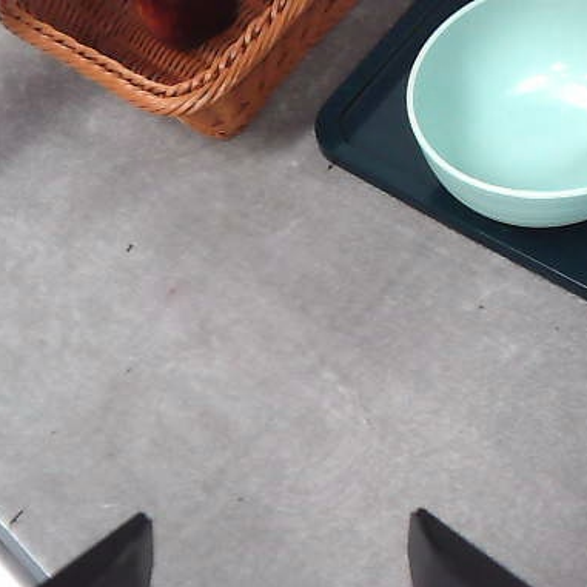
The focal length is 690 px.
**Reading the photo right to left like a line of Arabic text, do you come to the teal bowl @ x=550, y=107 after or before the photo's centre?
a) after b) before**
b)

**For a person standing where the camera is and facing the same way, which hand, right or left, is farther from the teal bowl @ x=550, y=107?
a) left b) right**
a)

